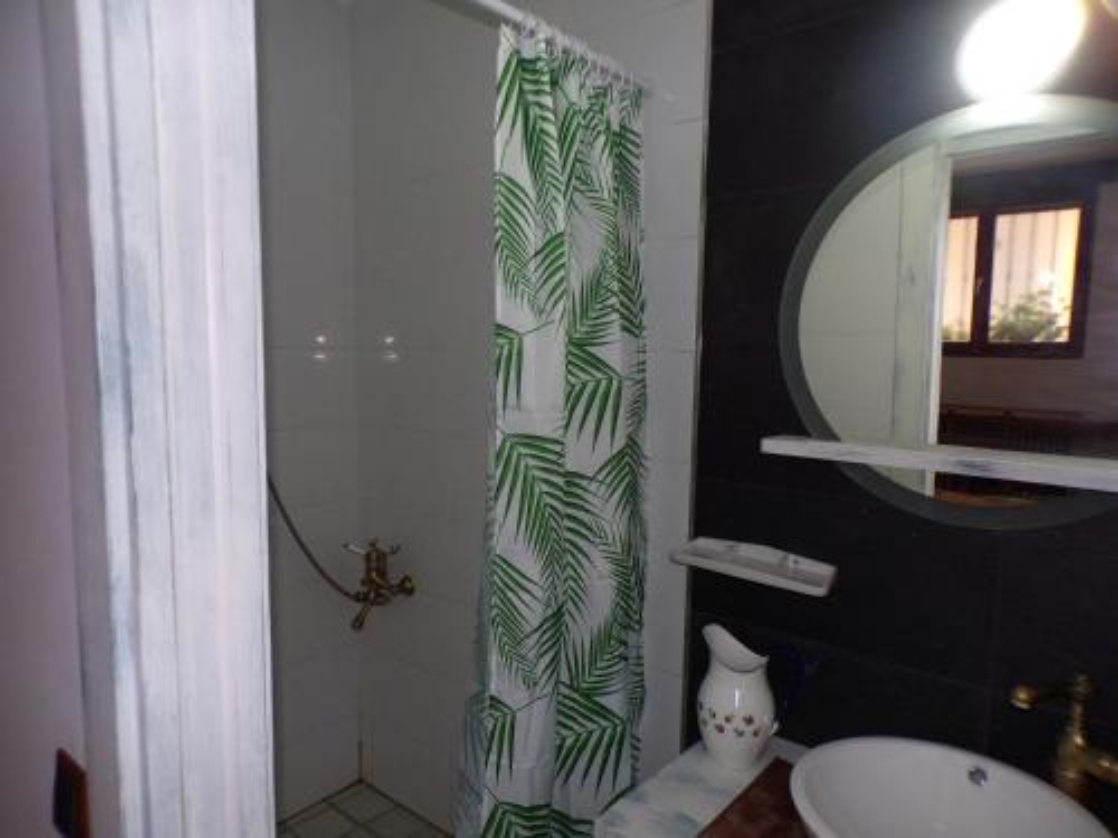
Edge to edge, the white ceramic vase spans 0.1m.
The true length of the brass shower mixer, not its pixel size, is 0.2m.
